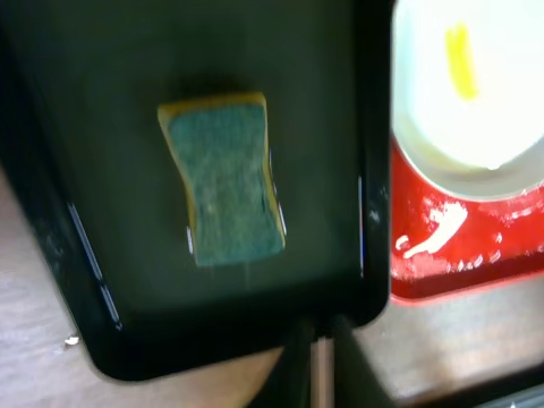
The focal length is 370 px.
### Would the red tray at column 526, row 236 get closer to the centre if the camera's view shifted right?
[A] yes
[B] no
A

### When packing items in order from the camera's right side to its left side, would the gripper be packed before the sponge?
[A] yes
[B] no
A

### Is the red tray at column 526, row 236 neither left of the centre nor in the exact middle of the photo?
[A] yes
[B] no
A

